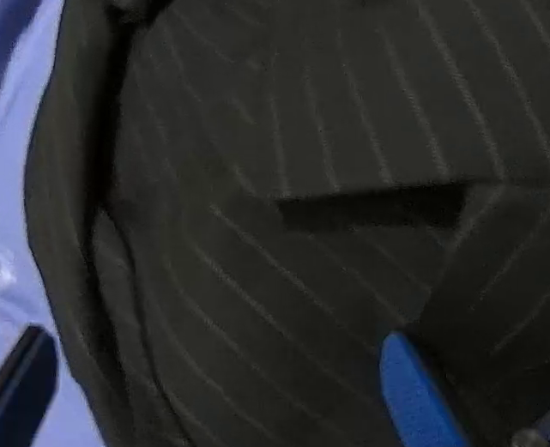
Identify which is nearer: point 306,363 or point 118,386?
point 306,363

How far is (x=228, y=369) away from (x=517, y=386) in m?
0.075

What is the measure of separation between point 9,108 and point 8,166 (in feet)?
0.276

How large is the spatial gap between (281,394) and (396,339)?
0.126ft

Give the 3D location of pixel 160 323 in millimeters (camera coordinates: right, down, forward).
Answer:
(-33, 29, 150)

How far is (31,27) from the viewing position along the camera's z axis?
19.91 inches

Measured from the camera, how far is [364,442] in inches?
5.14

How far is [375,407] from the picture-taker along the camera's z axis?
13.0 centimetres

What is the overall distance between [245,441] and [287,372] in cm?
2.3

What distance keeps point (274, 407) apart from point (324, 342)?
2.2 cm

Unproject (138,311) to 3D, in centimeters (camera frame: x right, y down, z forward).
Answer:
(-4.3, 2.8, 16.1)

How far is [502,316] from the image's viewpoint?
0.107 m

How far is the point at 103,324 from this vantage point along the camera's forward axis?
166mm

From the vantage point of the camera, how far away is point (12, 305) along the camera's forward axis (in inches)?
12.48

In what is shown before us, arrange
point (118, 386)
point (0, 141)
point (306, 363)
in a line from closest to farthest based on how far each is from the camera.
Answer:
point (306, 363) → point (118, 386) → point (0, 141)

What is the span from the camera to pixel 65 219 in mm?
184

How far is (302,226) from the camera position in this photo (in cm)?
13.6

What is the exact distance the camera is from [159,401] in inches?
5.84

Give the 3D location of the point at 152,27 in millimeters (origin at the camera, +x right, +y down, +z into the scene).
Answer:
(-57, -94, 236)

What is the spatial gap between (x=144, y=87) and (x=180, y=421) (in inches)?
5.62

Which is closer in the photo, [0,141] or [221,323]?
[221,323]

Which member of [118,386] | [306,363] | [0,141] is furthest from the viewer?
[0,141]
